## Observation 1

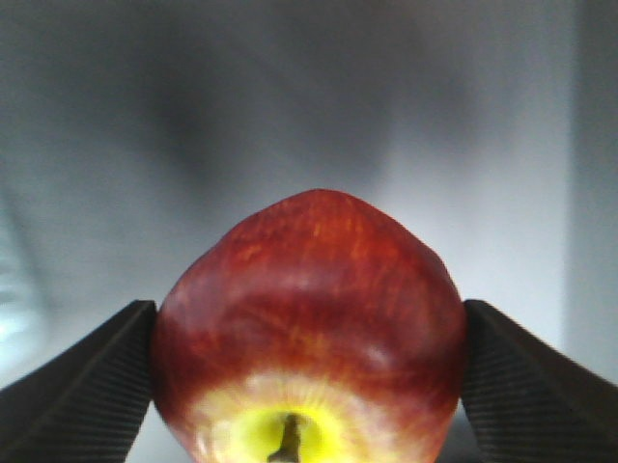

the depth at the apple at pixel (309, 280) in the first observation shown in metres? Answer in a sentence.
The camera depth at the apple at pixel (309, 280) in the first observation shown is 0.096 metres.
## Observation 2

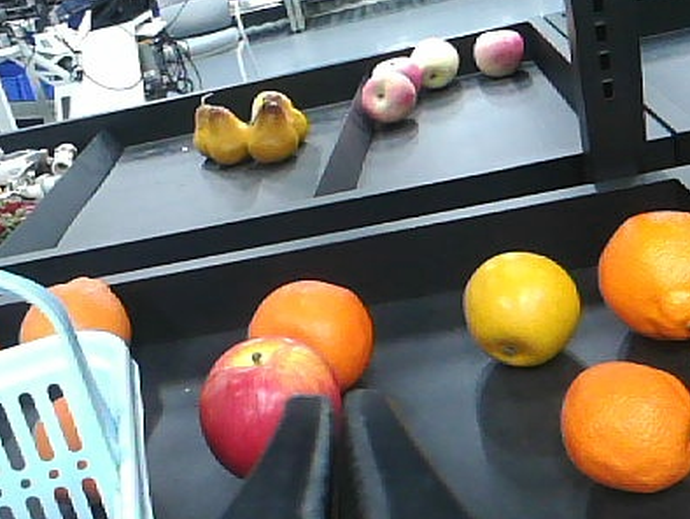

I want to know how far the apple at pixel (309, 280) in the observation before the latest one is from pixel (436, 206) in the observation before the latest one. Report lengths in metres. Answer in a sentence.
From the apple at pixel (309, 280) in the observation before the latest one to pixel (436, 206) in the observation before the latest one it is 0.130 metres.
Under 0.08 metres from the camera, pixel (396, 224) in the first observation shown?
No
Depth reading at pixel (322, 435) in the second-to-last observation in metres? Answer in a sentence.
From the lens, pixel (322, 435) in the second-to-last observation is about 0.097 metres away.
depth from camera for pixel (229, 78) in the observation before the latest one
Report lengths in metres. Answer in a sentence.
From the look of it, pixel (229, 78) in the observation before the latest one is 0.199 metres from the camera.
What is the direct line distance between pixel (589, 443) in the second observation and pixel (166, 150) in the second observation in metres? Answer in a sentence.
Pixel (589, 443) in the second observation and pixel (166, 150) in the second observation sit about 1.133 metres from each other.
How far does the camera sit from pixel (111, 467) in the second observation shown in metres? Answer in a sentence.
The z-distance from the camera to pixel (111, 467) in the second observation shown is 0.416 metres.
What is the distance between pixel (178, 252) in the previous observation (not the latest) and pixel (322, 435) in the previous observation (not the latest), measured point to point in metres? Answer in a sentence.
The real-world distance between pixel (178, 252) in the previous observation (not the latest) and pixel (322, 435) in the previous observation (not the latest) is approximately 0.137 metres.
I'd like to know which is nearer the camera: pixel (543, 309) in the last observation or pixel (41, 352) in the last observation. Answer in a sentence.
Depth-wise, of pixel (543, 309) in the last observation and pixel (41, 352) in the last observation, the nearer is pixel (41, 352) in the last observation.
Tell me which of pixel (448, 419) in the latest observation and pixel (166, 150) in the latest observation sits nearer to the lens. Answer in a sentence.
Looking at pixel (448, 419) in the latest observation and pixel (166, 150) in the latest observation, what sits nearer the lens is pixel (448, 419) in the latest observation.
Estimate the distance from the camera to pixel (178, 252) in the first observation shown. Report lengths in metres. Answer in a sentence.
The distance between the lens and pixel (178, 252) in the first observation shown is 0.216 metres.
